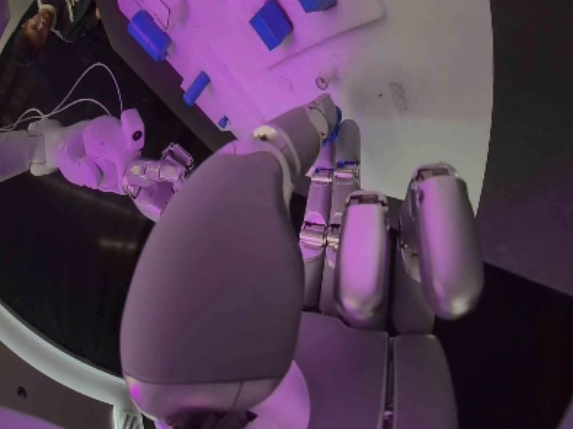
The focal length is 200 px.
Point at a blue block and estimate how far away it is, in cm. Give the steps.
Pixel: (271, 21)
Edges: (261, 9), (282, 39)
Apparent size = √((282 − 261)² + (39 − 9)²) = 37 px
Real size ≈ 2.0 cm
Distance = focal length × real size / apparent size = 200 × 2.0 / 37 = 10.8 cm
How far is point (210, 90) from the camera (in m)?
0.27
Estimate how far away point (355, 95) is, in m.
0.15
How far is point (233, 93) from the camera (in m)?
0.24
